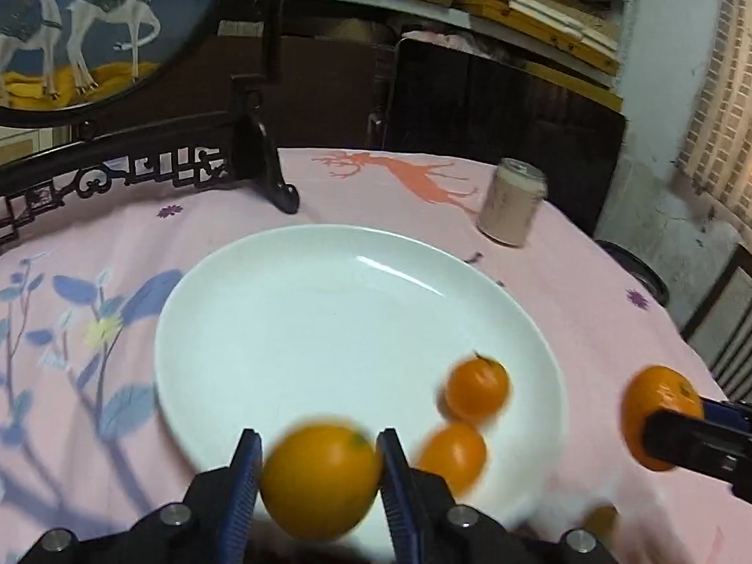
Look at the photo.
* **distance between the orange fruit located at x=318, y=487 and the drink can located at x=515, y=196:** 400 mm
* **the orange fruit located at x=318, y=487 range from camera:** 102 mm
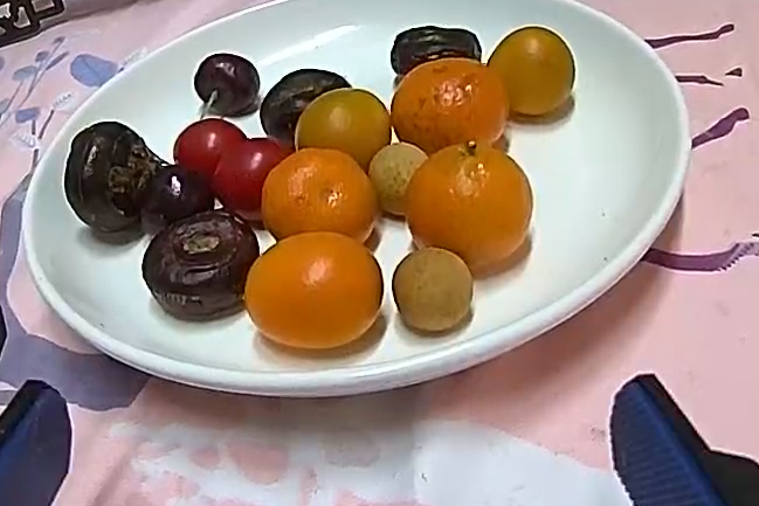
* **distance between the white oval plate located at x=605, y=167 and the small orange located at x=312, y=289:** 125 mm
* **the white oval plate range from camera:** 257 mm
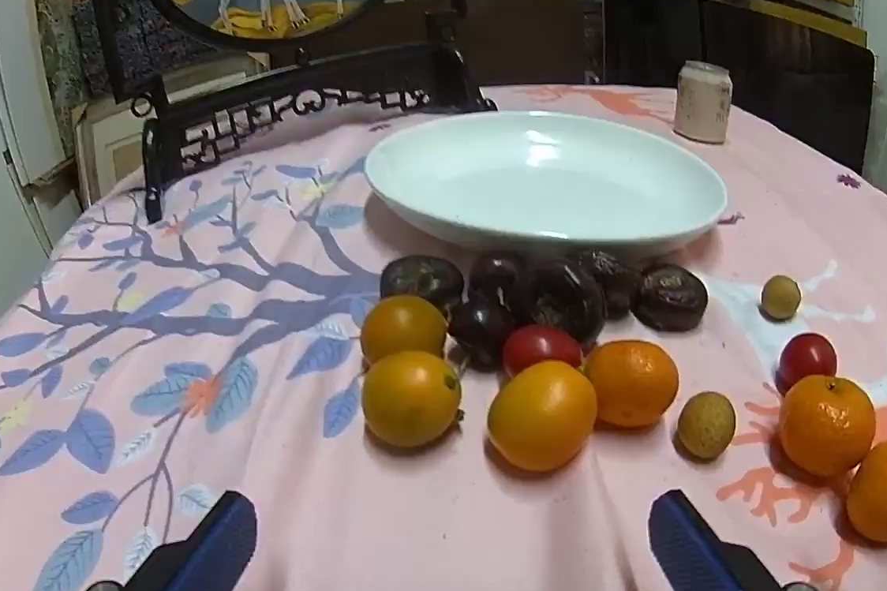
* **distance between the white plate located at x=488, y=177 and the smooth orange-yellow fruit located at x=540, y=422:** 261 mm
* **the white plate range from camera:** 363 mm
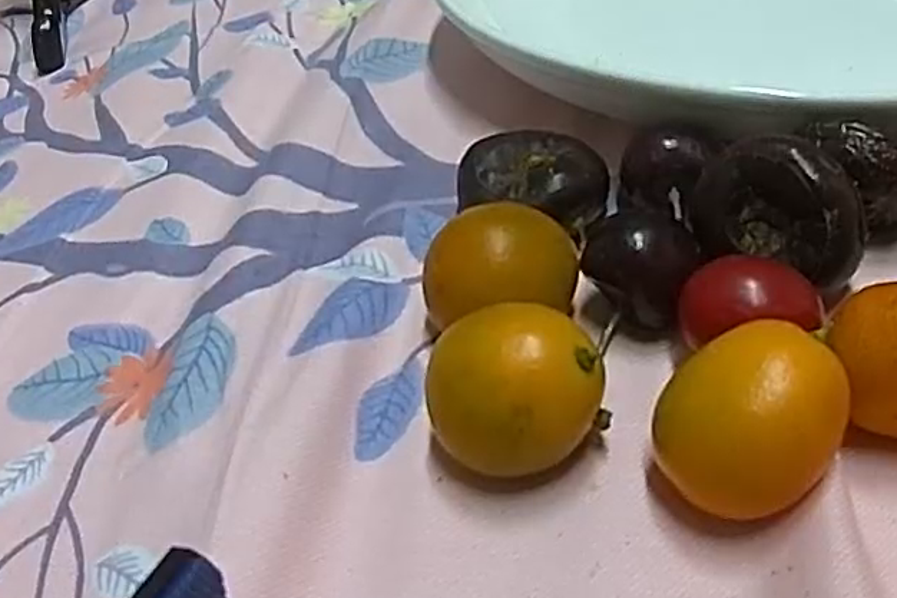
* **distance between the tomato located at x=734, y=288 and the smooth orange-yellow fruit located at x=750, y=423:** 40 mm
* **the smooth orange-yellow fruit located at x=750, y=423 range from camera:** 159 mm
